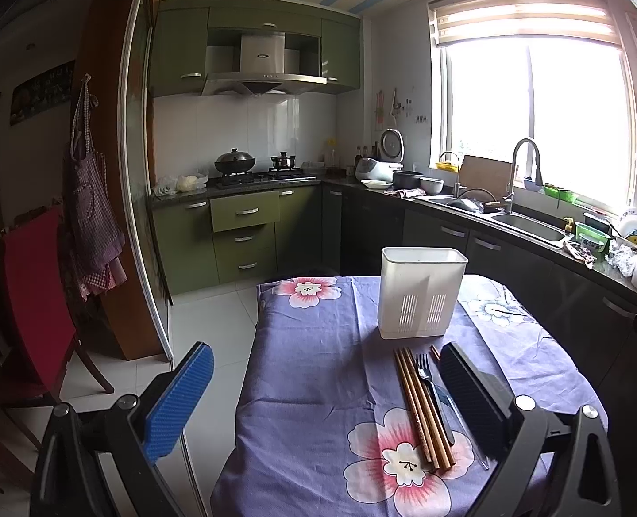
The depth of point [152, 112] is 1692 millimeters.
The distance separating point [354, 120] and point [426, 480] is roughly 2587 millimeters.
The camera's distance to point [422, 475] comes out to 228 millimeters.
The camera is separated from point [426, 480] by 220 millimeters.
The actual distance between point [499, 373] and point [423, 273] is close to 228 millimeters.
A straight line from point [422, 475] to point [542, 314] would be 896 millimeters long.
